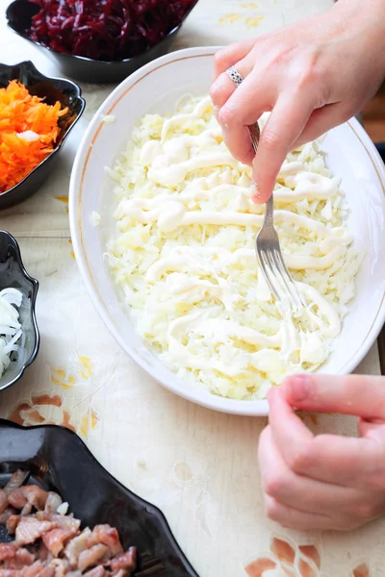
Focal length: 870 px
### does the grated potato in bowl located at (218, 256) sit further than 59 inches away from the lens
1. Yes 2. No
2

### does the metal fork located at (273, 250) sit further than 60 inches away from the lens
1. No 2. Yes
1

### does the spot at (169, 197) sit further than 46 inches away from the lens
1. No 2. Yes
1

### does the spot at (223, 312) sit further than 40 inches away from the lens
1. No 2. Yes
1

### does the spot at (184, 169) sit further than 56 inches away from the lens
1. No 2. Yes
1

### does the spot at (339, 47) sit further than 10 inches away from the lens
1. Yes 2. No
1

